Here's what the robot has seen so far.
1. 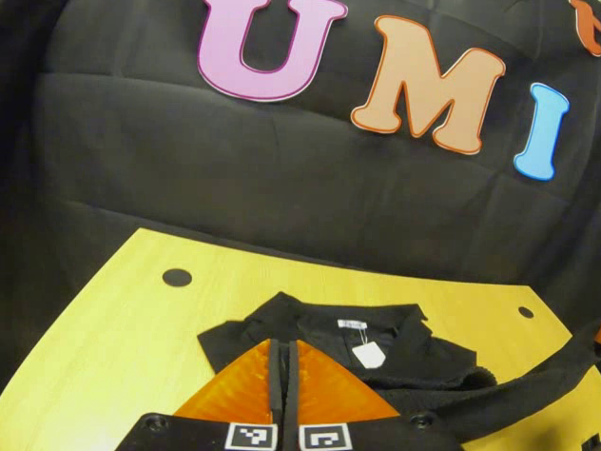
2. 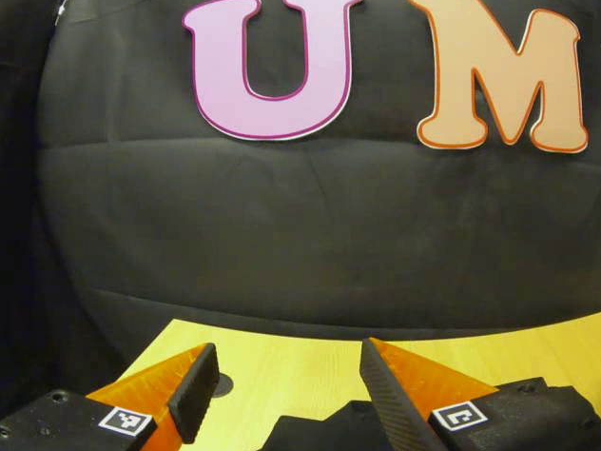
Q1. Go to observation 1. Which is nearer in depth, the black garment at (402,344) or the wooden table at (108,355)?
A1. wooden table

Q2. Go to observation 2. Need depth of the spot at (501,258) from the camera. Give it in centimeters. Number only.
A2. 41.5

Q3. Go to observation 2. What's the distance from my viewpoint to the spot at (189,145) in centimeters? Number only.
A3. 43.8

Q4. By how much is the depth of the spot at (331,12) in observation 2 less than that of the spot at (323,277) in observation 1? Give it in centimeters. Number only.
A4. 28.7

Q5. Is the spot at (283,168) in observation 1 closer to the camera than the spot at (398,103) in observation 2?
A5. No.

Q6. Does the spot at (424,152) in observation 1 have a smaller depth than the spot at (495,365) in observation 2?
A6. No.

